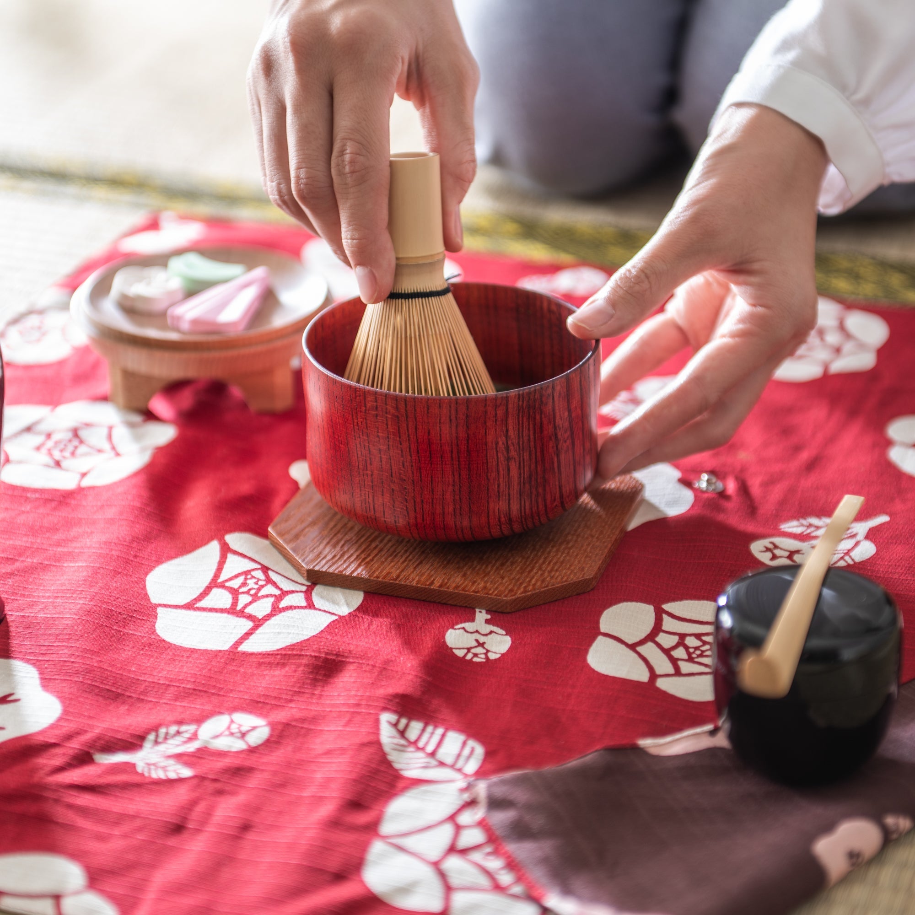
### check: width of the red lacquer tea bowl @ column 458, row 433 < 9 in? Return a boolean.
true

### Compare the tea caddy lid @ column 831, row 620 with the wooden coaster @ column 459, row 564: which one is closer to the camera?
the tea caddy lid

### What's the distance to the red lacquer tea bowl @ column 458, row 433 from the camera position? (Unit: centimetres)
60.2 cm

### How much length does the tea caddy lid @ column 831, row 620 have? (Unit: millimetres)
63 mm

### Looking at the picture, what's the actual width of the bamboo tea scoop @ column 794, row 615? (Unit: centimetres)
1.1 cm

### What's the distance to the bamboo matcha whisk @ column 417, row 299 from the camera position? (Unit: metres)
0.639 m

